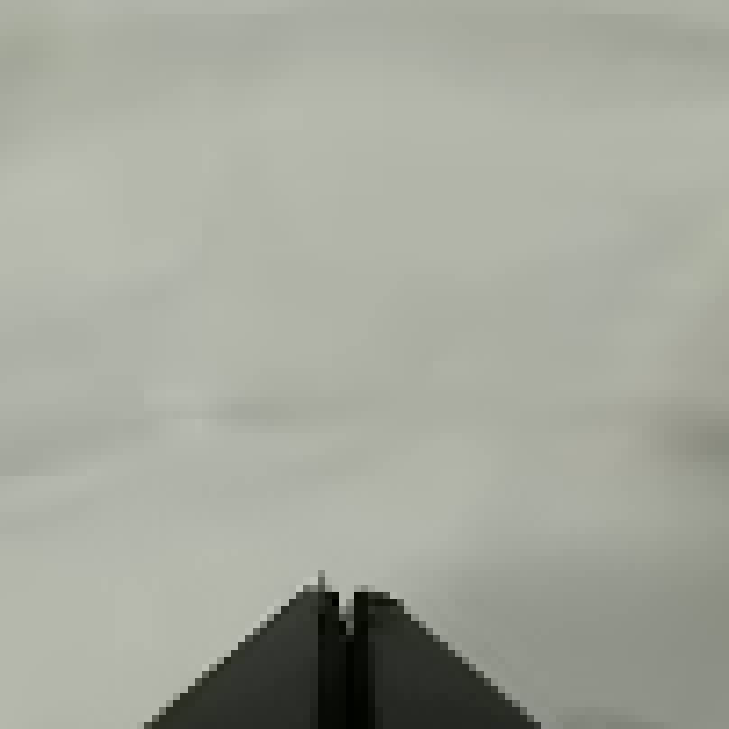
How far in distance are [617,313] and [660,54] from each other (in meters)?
0.04

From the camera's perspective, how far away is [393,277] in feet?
0.91

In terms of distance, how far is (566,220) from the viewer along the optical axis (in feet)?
0.91

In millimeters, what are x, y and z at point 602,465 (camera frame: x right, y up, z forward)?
(37, -16, 269)

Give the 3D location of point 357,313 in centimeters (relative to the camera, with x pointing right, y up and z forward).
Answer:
(-0.1, 0.8, 27.6)

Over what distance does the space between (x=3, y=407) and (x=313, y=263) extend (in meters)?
0.05

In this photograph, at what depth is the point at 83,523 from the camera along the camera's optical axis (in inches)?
10.24

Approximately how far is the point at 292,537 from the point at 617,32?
0.10 metres

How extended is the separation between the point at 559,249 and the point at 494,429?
0.03 metres

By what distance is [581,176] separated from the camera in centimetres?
27.7

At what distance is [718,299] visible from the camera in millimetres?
270

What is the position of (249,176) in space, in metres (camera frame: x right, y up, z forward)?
(-0.018, 0.029, 0.269)

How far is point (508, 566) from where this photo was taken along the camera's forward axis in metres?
0.27

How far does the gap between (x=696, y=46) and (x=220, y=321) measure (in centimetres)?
8.7

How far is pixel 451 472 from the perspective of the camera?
0.896ft

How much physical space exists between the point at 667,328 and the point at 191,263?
7.5 centimetres

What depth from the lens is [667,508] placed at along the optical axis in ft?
0.87

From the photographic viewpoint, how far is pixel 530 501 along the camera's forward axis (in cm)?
26.9
